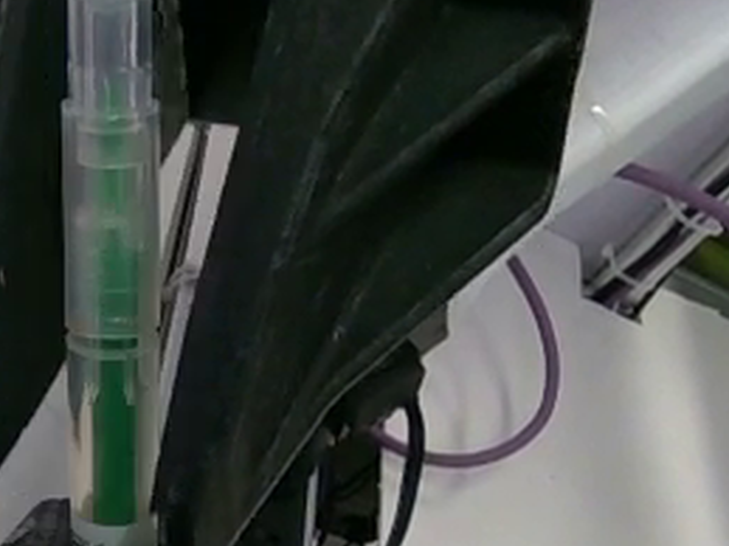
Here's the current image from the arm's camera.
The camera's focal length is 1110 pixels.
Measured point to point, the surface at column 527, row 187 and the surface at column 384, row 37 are 0.05 metres apart.
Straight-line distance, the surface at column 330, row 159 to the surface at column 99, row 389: 0.03 metres.
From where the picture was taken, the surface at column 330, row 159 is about 0.11 metres away.
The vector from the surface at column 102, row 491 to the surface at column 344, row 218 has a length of 0.04 metres.
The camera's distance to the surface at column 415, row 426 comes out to 0.49 metres.
